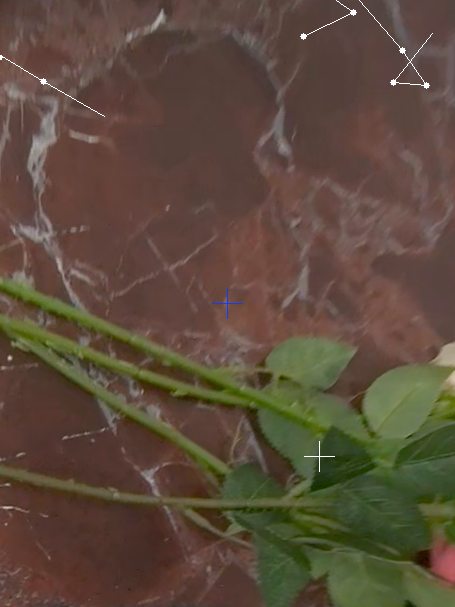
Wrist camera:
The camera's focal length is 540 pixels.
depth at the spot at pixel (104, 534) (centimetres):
22.7
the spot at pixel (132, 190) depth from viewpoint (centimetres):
28.9
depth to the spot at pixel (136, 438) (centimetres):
24.8
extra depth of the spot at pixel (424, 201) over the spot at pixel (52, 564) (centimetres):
15.9
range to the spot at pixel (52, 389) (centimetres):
23.9
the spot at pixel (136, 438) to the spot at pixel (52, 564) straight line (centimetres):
6.8
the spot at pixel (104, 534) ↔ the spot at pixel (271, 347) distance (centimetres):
12.7
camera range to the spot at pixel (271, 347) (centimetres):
29.5
